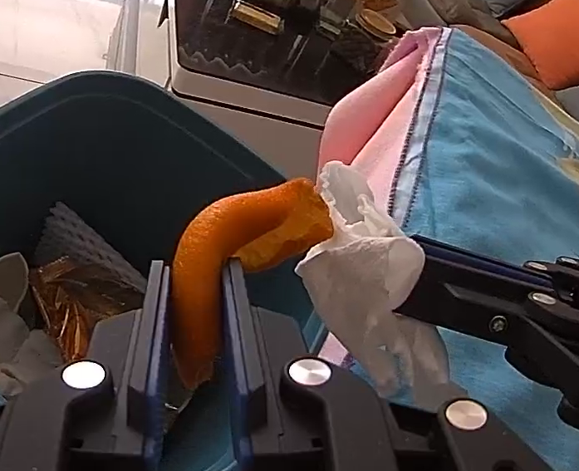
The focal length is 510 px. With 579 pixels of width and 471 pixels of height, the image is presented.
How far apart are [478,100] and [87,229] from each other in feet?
0.882

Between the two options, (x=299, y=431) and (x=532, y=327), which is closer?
(x=299, y=431)

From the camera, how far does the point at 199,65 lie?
29.23 inches

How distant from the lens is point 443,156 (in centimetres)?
26.6

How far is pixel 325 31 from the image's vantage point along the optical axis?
96.0cm

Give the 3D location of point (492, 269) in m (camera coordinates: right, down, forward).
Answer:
(0.053, 0.011, 0.127)

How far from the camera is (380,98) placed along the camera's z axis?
48.0 centimetres

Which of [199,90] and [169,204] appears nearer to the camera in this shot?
[169,204]

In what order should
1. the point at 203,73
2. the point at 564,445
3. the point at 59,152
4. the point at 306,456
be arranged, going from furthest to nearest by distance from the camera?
the point at 203,73
the point at 59,152
the point at 564,445
the point at 306,456

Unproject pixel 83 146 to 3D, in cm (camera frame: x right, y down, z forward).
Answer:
(-11.1, -4.6, 25.6)

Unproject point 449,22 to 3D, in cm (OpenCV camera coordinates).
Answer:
(60.7, -73.4, 166.2)

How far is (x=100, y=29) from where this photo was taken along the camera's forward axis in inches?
52.63

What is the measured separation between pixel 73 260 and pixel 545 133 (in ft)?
1.168

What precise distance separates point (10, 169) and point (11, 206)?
0.074 feet

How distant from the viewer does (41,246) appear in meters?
0.273

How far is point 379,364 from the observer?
5.13 inches

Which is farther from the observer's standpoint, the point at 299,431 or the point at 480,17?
the point at 480,17

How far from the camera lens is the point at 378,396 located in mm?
80

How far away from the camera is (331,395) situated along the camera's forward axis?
78 millimetres

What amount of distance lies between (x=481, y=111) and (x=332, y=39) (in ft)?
2.359

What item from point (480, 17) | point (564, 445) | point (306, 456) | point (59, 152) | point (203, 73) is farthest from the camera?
point (480, 17)

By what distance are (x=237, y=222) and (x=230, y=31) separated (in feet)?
2.672
